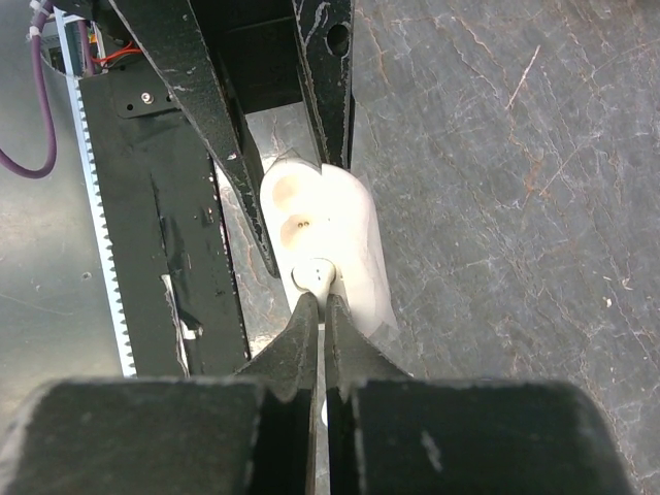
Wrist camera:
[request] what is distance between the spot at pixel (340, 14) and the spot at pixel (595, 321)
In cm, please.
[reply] 39.3 cm
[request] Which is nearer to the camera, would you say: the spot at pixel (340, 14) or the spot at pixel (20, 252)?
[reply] The spot at pixel (340, 14)
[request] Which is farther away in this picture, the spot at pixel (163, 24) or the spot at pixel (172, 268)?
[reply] The spot at pixel (172, 268)
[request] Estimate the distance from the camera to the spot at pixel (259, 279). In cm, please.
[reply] 39.7 cm
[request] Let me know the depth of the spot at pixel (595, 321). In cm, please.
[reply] 38.4 cm
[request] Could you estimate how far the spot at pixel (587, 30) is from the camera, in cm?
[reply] 38.3 cm
